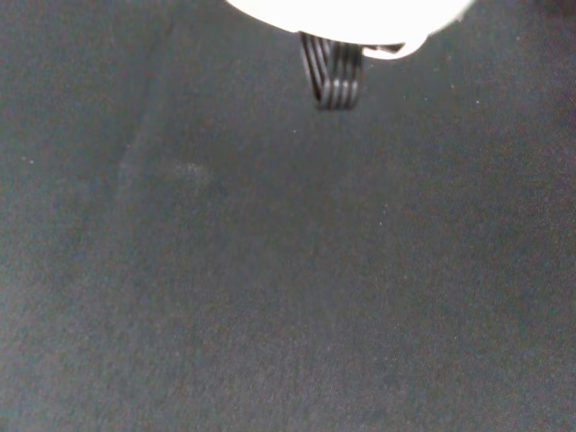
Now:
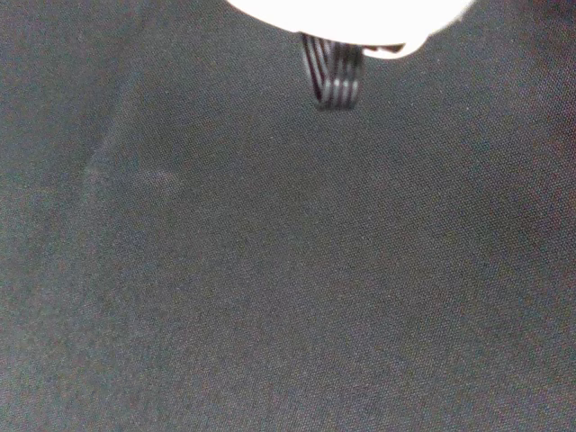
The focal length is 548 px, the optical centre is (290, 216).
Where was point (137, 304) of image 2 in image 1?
[171, 288]
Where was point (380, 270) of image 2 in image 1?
[397, 253]
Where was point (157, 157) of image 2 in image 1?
[187, 152]
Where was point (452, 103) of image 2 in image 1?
[463, 97]
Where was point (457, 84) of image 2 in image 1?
[467, 79]
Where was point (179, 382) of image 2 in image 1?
[212, 358]
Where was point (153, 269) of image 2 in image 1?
[186, 255]
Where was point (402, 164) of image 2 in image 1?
[417, 155]
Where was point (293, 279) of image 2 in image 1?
[317, 263]
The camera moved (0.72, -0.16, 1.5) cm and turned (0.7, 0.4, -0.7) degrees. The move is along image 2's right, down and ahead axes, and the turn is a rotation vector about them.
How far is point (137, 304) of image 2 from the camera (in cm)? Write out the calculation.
In image 1: (171, 288)
Lens distortion: small
Without the rotation = (171, 288) rotated by (-0.7, -0.4, 0.7) degrees = (166, 293)
Shift in x = 166 - 137 = 29 px
Pixels from centre = 166 - 290 = -124 px
Depth = (focal length * move right - pixels from centre * move ahead) / shift = (548 * 0.72 - (-124) * 1.5) / 29 = (394.56 - (-186)) / 29 = 580.56 / 29 = 20.0 cm
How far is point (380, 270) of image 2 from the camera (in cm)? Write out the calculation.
In image 1: (397, 253)
Lens distortion: small
Without the rotation = (397, 253) rotated by (-0.7, -0.4, 0.7) degrees = (393, 261)
Shift in x = 393 - 380 = 13 px
Pixels from centre = 393 - 290 = 103 px
Depth = (focal length * move right - pixels from centre * move ahead) / shift = (548 * 0.72 - 103 * 1.5) / 13 = (394.56 - 154.5) / 13 = 240.06 / 13 = 18.5 cm
